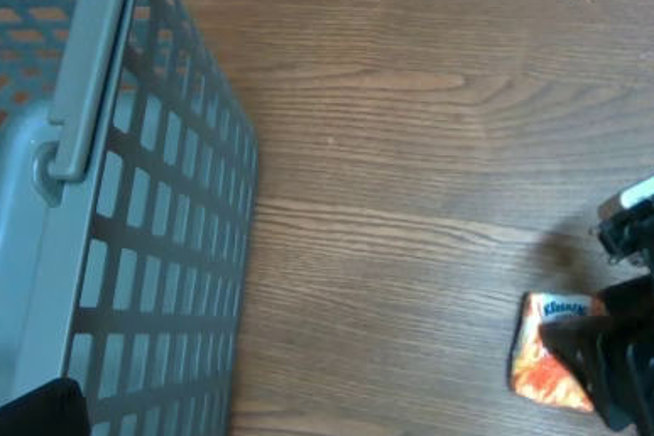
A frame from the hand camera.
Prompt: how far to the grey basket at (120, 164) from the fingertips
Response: Approximately 7.5 in.

